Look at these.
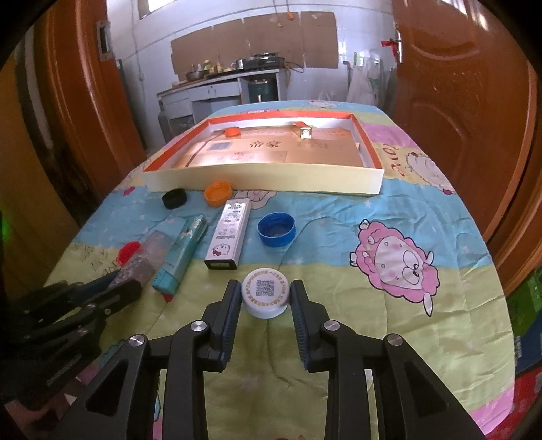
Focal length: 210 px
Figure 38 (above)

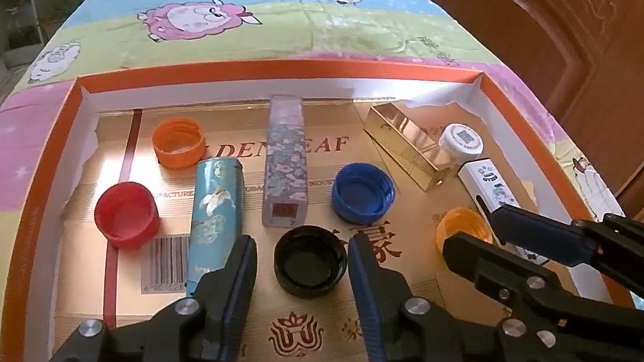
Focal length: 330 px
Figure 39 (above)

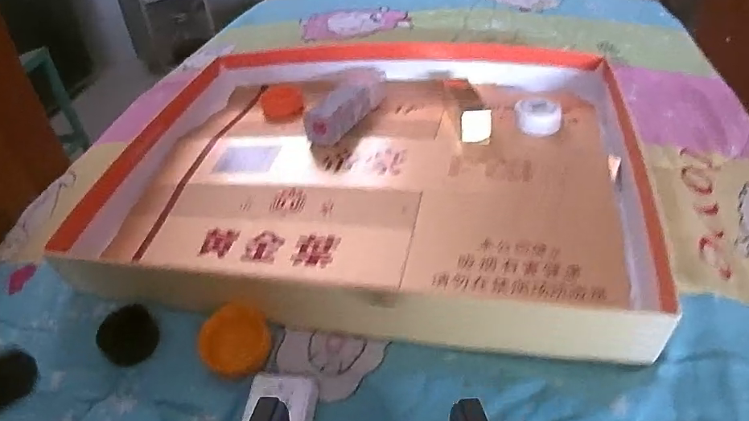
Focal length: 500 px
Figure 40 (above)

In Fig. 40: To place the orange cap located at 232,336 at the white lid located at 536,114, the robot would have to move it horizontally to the right in the image.
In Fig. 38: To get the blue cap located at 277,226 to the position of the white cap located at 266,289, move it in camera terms 0.01 metres left, 0.04 metres down and 0.06 metres back.
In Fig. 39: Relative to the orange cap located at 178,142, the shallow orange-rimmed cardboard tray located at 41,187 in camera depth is closer.
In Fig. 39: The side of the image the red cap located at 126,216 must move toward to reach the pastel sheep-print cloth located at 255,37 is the right.
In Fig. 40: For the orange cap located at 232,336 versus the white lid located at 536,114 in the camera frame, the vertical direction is down.
